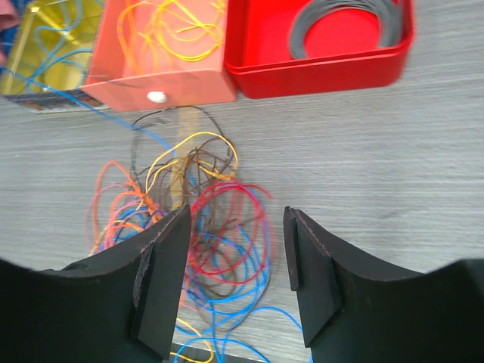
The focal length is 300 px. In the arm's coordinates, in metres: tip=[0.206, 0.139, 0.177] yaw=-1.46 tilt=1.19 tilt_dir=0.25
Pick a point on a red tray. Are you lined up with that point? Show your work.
Red tray: at (345, 60)
Spot straight below the gripper: (295, 243)
Offset right in the image: about 0.064 m
Offset up in the image: about 0.162 m
Image right, in the arm's axes = (cos(yaw), sin(yaw)) = (cos(-1.46), sin(-1.46)) = (0.111, -0.994)
Image up, in the arm's axes = (-sin(yaw), cos(yaw)) = (0.994, 0.111)
Move = offset right * image right + offset up * image up = 0.064 * (0.111, -0.994) + 0.162 * (0.994, 0.111) = (0.168, -0.046) m
Target = tip + move = (0.206, 0.139) + (0.168, -0.046) = (0.374, 0.093) m
Length of the move = sqrt(0.168^2 + (-0.046)^2) = 0.174 m
Lined up (within 0.02 m)? 0.174 >= 0.02, so no
